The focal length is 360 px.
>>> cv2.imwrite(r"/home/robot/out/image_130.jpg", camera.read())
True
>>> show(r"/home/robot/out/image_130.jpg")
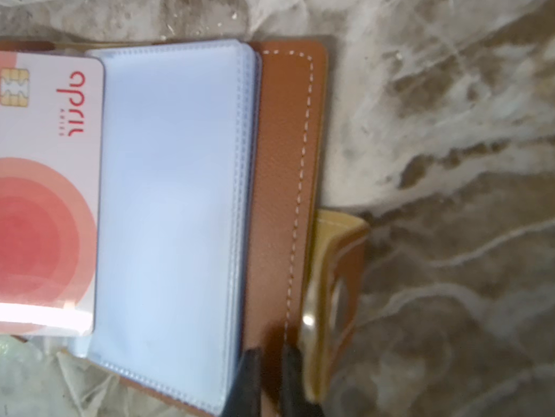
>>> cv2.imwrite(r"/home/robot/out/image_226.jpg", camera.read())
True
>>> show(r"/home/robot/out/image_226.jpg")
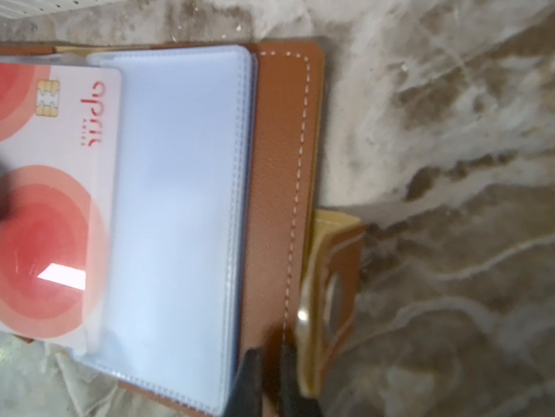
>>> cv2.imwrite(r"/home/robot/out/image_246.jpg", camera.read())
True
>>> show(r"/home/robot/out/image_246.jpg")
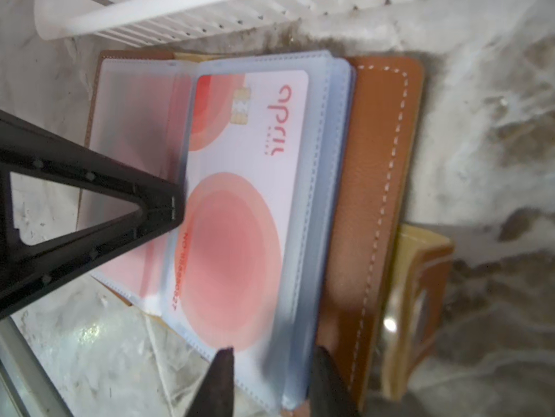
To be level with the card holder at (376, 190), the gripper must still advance 2 centimeters.
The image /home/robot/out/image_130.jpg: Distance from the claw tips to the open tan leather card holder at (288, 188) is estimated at 4 centimeters.
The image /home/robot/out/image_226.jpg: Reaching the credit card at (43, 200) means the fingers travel 7 centimeters to the left, 2 centimeters up and 4 centimeters forward.
